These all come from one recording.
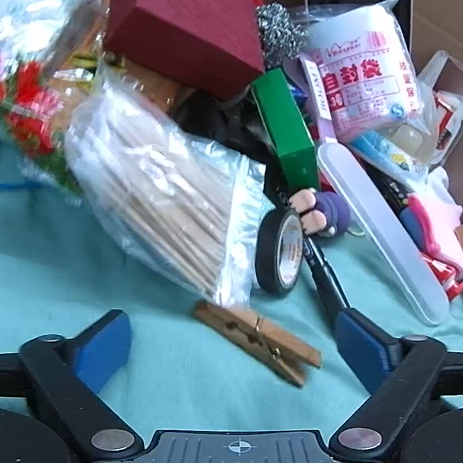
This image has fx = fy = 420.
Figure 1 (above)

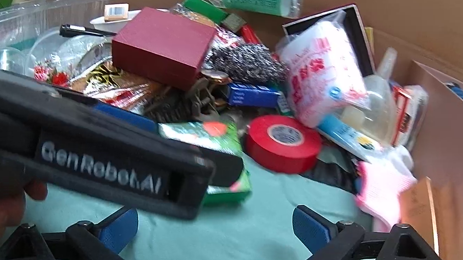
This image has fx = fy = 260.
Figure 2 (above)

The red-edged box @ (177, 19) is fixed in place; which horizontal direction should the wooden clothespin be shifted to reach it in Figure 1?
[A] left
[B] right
[A]
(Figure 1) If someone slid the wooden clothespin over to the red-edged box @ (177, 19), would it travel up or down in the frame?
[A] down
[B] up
[B]
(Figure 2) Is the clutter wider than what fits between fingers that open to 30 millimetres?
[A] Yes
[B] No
[A]
